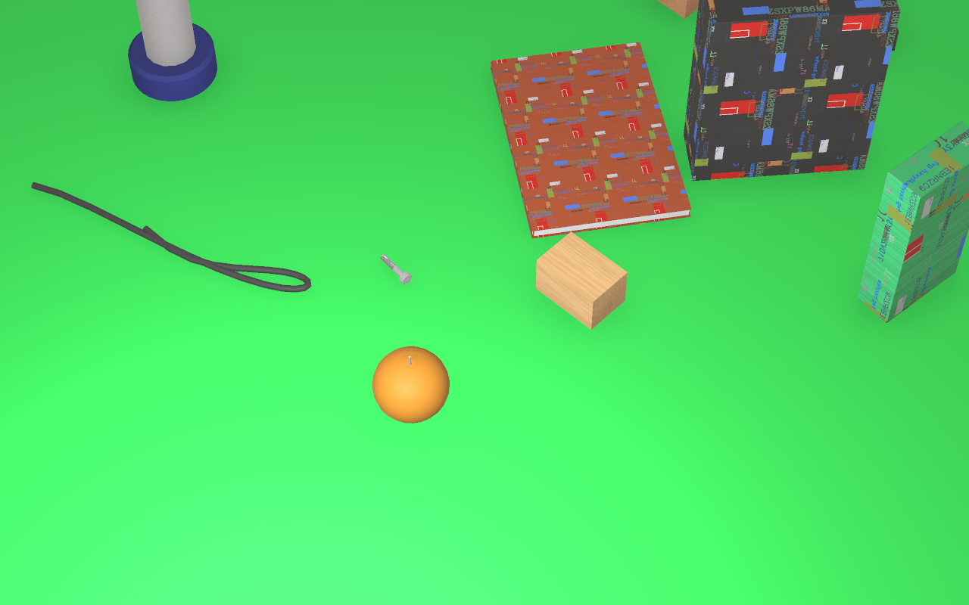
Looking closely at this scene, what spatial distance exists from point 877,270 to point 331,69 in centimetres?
58.3

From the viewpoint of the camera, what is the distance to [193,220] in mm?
1847

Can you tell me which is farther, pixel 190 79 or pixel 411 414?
pixel 190 79

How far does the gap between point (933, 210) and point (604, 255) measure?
0.29 m

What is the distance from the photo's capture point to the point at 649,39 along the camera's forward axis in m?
1.99

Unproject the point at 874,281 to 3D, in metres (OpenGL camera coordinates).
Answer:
(0.346, 0.018, -1.752)

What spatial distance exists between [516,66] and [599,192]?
181 millimetres

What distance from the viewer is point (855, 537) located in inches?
64.53

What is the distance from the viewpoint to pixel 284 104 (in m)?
1.94

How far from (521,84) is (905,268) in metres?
0.44

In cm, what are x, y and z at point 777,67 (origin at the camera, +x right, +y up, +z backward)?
(26.1, 20.9, -176.0)

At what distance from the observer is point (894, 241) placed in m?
1.70

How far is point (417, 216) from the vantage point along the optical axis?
6.067ft

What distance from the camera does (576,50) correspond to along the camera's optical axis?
1.96 m

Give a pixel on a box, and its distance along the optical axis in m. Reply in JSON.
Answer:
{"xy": [919, 225], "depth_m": 1.673}

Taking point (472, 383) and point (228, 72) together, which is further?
point (228, 72)

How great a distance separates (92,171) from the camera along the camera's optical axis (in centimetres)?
188.4
